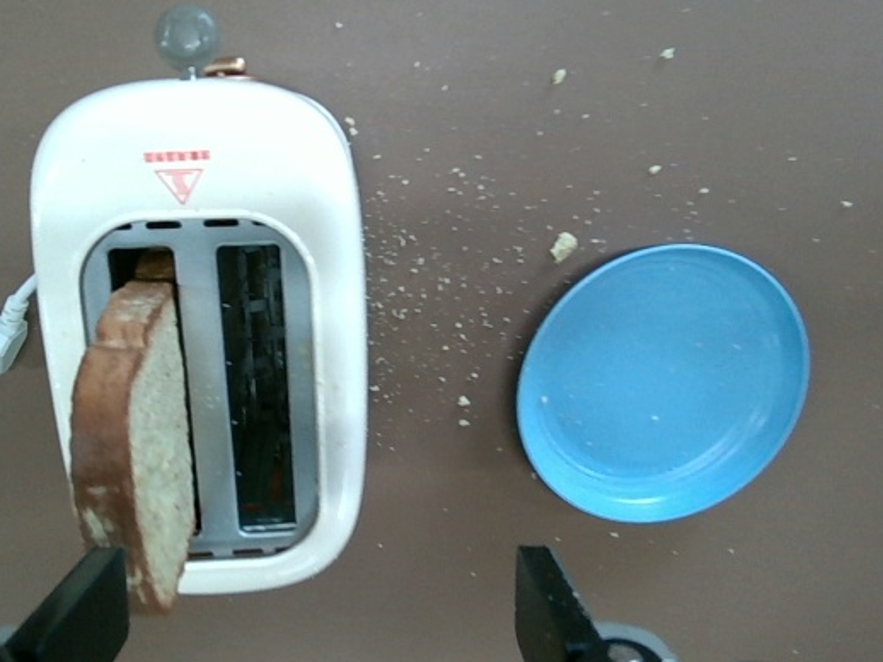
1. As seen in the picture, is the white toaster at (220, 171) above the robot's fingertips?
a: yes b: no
a
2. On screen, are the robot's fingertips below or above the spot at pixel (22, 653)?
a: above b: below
a
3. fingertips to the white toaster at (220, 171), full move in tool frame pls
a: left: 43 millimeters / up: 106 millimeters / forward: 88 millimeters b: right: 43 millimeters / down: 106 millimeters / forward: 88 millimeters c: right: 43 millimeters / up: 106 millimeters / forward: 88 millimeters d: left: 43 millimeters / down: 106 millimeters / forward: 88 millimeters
a
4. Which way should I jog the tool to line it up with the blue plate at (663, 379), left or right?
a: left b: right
b
